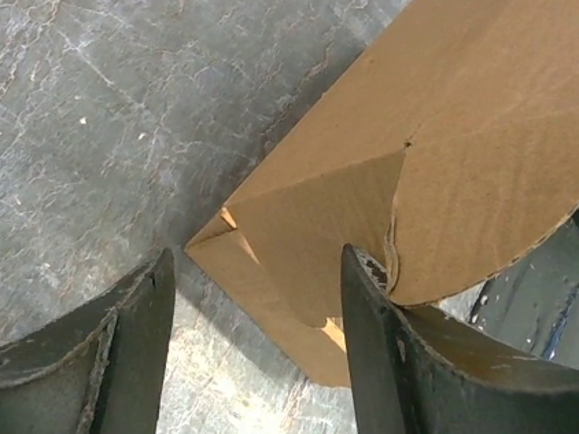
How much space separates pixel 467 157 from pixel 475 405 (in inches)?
2.73

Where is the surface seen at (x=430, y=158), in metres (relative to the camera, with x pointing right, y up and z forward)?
(0.032, 0.013, 0.124)

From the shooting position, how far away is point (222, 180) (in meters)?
0.256

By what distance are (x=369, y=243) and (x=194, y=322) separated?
110 mm

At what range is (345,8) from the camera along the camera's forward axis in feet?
1.070

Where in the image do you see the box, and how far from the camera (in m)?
(502, 107), 0.118 m

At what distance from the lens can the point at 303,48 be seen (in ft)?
0.988

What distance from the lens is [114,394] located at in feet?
0.287

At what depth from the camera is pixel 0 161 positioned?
0.677 ft

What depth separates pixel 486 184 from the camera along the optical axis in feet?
0.357

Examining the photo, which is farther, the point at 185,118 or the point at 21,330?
the point at 185,118

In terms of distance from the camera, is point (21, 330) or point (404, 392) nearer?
point (404, 392)

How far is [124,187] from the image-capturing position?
230mm

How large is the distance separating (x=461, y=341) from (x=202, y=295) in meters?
0.166

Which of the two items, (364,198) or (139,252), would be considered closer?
(364,198)

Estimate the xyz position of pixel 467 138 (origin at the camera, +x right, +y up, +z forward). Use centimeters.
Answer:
(3.9, 1.7, 11.8)

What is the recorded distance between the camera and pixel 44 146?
216 millimetres

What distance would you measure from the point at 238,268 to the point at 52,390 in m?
0.160
